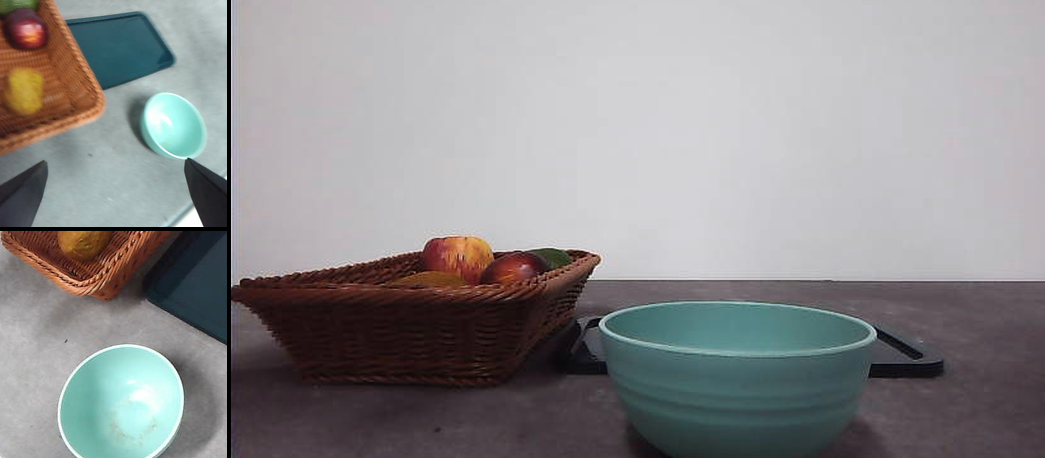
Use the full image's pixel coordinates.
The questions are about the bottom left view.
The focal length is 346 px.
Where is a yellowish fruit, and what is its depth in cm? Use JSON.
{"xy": [85, 233], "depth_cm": 39.9}
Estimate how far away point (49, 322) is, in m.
0.447
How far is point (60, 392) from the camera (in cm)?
40.3
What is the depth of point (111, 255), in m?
0.438
